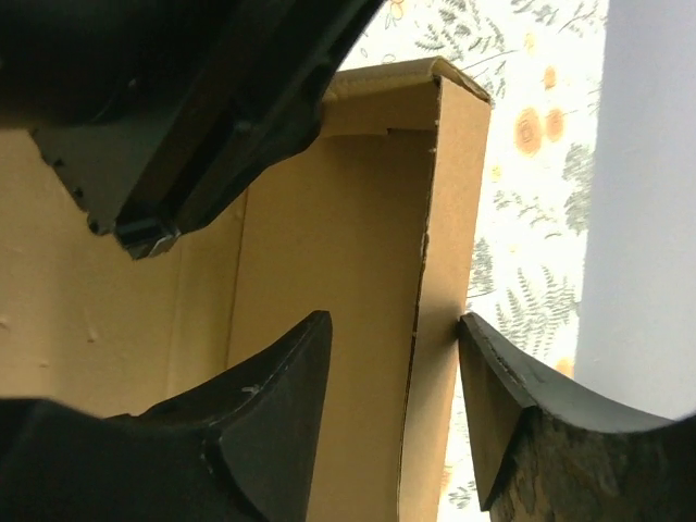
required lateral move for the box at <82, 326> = left
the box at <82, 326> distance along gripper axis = 17 millimeters
